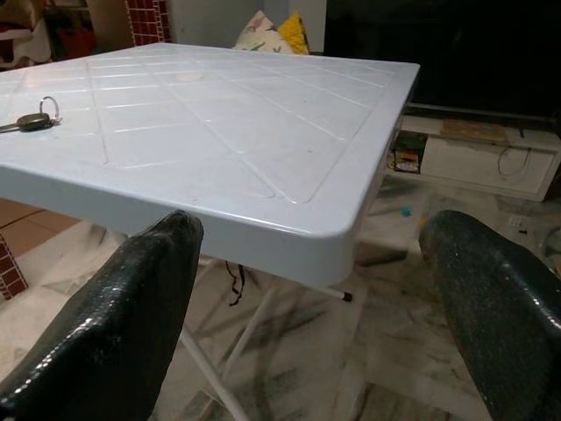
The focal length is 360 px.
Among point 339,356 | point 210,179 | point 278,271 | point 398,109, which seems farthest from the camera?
point 339,356

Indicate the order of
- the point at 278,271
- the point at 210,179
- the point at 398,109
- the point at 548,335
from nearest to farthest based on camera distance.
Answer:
the point at 548,335 → the point at 278,271 → the point at 210,179 → the point at 398,109

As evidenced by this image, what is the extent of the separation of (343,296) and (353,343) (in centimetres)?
16.1

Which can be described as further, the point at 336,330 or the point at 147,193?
the point at 336,330

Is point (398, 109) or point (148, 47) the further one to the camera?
point (148, 47)

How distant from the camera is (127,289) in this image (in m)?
0.062

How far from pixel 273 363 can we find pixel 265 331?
0.106 metres

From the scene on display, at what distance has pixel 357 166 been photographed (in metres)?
0.313

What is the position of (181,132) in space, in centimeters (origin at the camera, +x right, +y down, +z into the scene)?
(-10.9, -7.9, 39.2)

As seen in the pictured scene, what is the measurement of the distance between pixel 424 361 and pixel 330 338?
251mm

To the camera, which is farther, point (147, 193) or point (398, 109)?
point (398, 109)

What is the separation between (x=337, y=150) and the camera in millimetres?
346

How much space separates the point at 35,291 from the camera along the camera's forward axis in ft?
3.752

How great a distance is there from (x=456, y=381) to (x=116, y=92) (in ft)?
3.239

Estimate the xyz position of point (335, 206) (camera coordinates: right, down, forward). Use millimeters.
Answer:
(38, 2, 252)

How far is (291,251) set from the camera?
0.233 metres

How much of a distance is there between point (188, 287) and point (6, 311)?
4.299ft

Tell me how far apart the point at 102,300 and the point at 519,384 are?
75 mm

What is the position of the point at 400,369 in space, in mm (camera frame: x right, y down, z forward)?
(306, 425, 908)

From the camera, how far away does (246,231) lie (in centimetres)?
24.2

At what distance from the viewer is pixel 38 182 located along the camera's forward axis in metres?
0.315

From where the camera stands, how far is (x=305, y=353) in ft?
3.109

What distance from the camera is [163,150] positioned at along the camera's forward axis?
1.147ft
